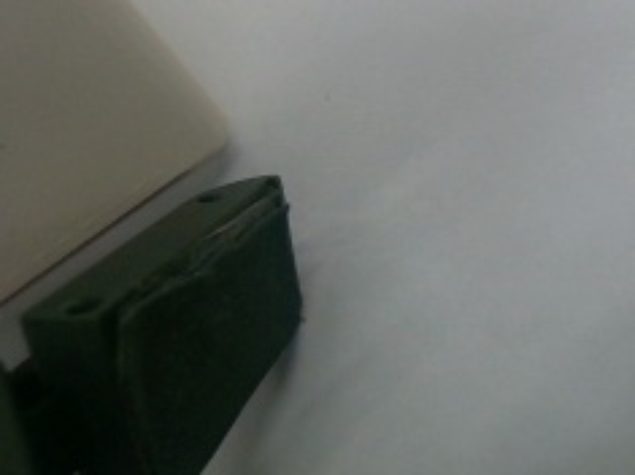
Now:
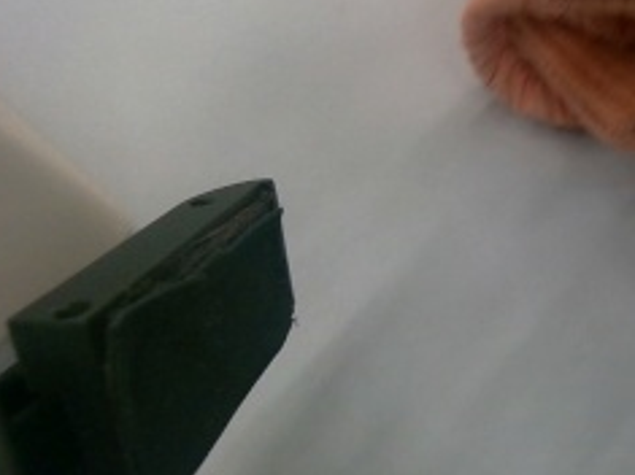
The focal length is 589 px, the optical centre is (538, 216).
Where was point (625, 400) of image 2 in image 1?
out of view
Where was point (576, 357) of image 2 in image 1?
out of view
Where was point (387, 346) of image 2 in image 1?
[524, 297]
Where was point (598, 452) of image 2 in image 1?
out of view
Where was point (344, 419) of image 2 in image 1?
[468, 382]
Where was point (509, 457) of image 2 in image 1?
out of view
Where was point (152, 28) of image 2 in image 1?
out of view
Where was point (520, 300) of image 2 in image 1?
out of view
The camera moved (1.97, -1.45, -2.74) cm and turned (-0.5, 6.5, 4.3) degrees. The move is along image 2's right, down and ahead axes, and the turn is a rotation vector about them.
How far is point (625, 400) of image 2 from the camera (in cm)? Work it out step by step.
In image 1: out of view, so can't triangulate
Estimated depth ≈ 12.7 cm
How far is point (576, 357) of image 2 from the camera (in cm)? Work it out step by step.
In image 1: out of view, so can't triangulate
Estimated depth ≈ 12.9 cm
